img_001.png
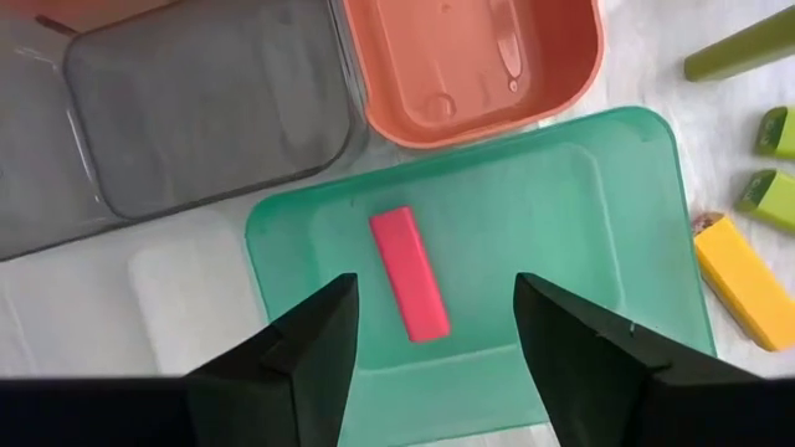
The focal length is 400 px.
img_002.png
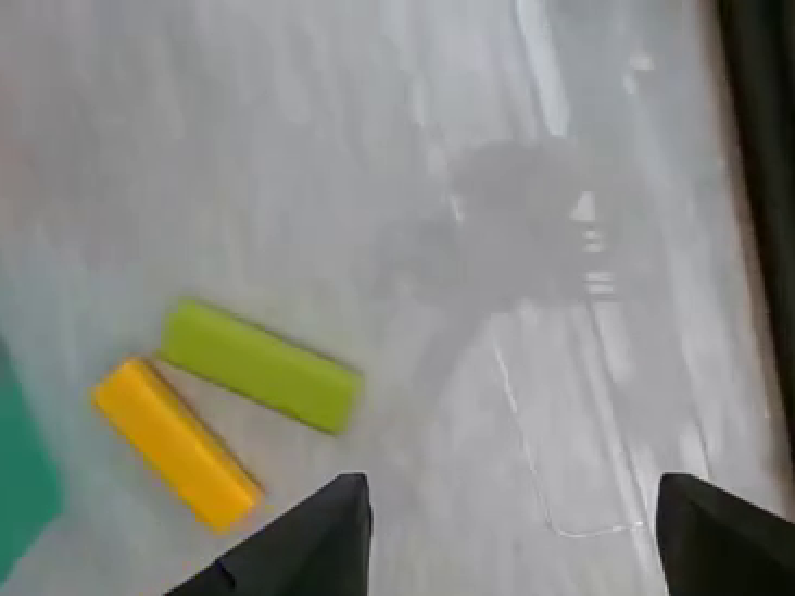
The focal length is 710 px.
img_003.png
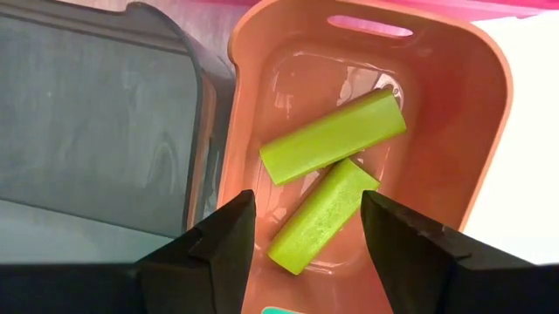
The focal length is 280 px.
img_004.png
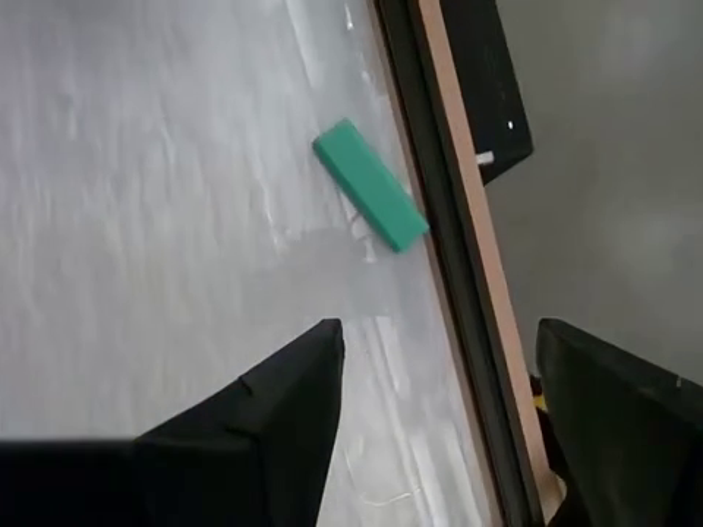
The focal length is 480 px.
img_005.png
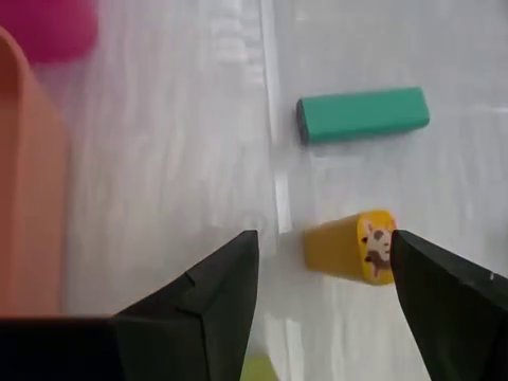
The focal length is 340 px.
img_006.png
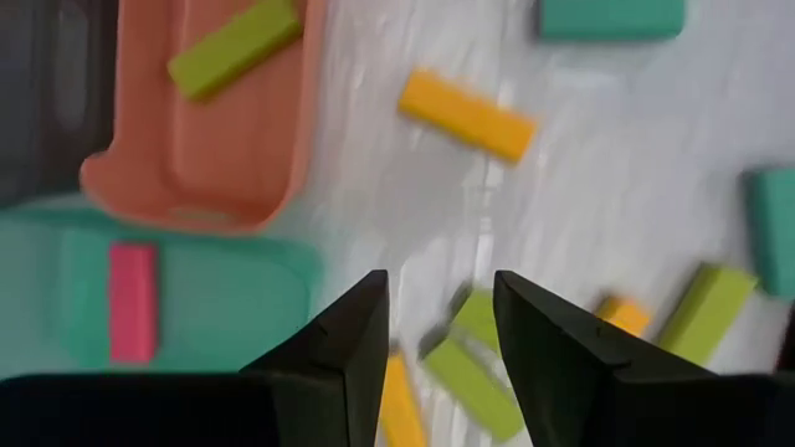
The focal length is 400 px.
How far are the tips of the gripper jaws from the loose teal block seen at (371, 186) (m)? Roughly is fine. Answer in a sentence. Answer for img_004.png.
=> The loose teal block seen at (371, 186) lies roughly 0.17 meters from the fingertips.
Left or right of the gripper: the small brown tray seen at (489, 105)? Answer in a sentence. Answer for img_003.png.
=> To center on the small brown tray seen at (489, 105), the arm must translate right.
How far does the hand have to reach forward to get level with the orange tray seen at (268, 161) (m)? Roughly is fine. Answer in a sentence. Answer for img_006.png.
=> The forward distance from the fingertips along the gripper's axis to the orange tray seen at (268, 161) is 0.15 meters.
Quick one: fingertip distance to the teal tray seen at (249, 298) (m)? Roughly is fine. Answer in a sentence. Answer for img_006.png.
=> From the fingertips, the distance to the teal tray seen at (249, 298) comes to 0.19 meters.
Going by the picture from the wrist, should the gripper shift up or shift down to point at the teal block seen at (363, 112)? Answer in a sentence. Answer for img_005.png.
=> In image space, the end effector points at the teal block seen at (363, 112) after moving up.
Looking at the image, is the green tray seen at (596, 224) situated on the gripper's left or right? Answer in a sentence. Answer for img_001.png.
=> To bring the tool in line with the green tray seen at (596, 224), nudge it right.
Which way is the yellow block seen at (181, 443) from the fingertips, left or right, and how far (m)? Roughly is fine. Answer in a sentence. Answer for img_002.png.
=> To be in line with the yellow block seen at (181, 443), the fingertips should slide 0.11 meters left.
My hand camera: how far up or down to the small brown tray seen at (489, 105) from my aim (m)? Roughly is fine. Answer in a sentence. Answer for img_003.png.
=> In the tool frame, the up-or-down offset from the tool line to the small brown tray seen at (489, 105) is 0.04 meters up.
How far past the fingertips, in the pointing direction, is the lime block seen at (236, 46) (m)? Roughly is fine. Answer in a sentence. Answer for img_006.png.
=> Looking down the gripper's axis, the fingertips are behind the lime block seen at (236, 46) by 0.15 meters.
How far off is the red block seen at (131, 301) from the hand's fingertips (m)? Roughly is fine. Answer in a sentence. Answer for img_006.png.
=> The red block seen at (131, 301) lies roughly 0.22 meters from the fingertips.
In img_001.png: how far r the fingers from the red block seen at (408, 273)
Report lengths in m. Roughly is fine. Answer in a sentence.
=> Measured at the fingertips, my distance to the red block seen at (408, 273) is 0.12 meters.
